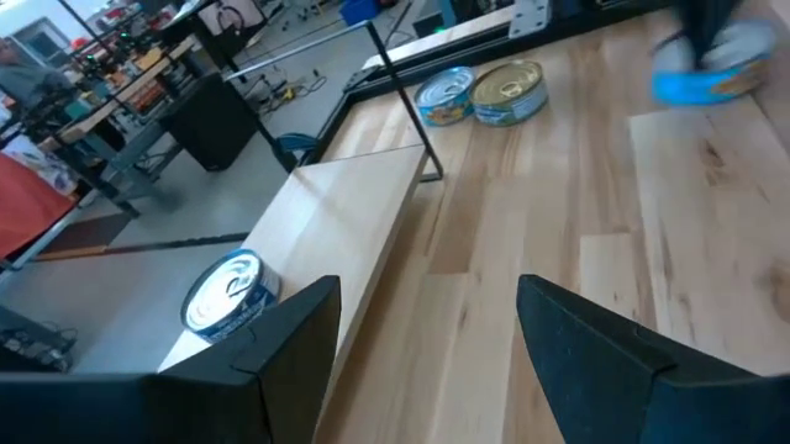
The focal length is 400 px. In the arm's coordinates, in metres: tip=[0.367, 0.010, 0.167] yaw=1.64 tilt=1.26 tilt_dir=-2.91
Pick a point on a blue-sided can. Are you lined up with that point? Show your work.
Blue-sided can: at (736, 59)
Spot straight below the gripper: below the image
Error right in the image ~ 0.224 m
Error up in the image ~ 0.257 m
Image right, in the arm's axes = (cos(yaw), sin(yaw)) = (cos(1.64), sin(1.64)) = (-0.069, 0.998)
Image up, in the arm's axes = (-sin(yaw), cos(yaw)) = (-0.998, -0.069)
Move = error right * image right + error up * image up = 0.224 * (-0.069, 0.998) + 0.257 * (-0.998, -0.069) = (-0.272, 0.206) m
Target = tip + move = (0.367, 0.010) + (-0.272, 0.206) = (0.095, 0.216) m
Distance to move = sqrt((-0.272)**2 + 0.206**2) = 0.341 m
Lined up (within 0.02 m)? 0.341 >= 0.02, so no
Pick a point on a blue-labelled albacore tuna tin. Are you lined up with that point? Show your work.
Blue-labelled albacore tuna tin: at (442, 102)
Spot straight below the gripper: below the image
Error right in the image ~ -0.014 m
Error up in the image ~ 0.408 m
Image right, in the arm's axes = (cos(yaw), sin(yaw)) = (cos(1.64), sin(1.64)) = (-0.069, 0.998)
Image up, in the arm's axes = (-sin(yaw), cos(yaw)) = (-0.998, -0.069)
Move = error right * image right + error up * image up = -0.014 * (-0.069, 0.998) + 0.408 * (-0.998, -0.069) = (-0.406, -0.042) m
Target = tip + move = (0.367, 0.010) + (-0.406, -0.042) = (-0.039, -0.032) m
Distance to move = sqrt((-0.406)**2 + (-0.042)**2) = 0.408 m
Lined up (within 0.02 m)? 0.408 >= 0.02, so no
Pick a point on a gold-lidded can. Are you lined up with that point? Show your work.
Gold-lidded can: at (509, 90)
Spot straight below the gripper: below the image
Error right in the image ~ 0.063 m
Error up in the image ~ 0.370 m
Image right, in the arm's axes = (cos(yaw), sin(yaw)) = (cos(1.64), sin(1.64)) = (-0.069, 0.998)
Image up, in the arm's axes = (-sin(yaw), cos(yaw)) = (-0.998, -0.069)
Move = error right * image right + error up * image up = 0.063 * (-0.069, 0.998) + 0.370 * (-0.998, -0.069) = (-0.374, 0.037) m
Target = tip + move = (0.367, 0.010) + (-0.374, 0.037) = (-0.007, 0.047) m
Distance to move = sqrt((-0.374)**2 + 0.037**2) = 0.376 m
Lined up (within 0.02 m)? 0.376 >= 0.02, so no
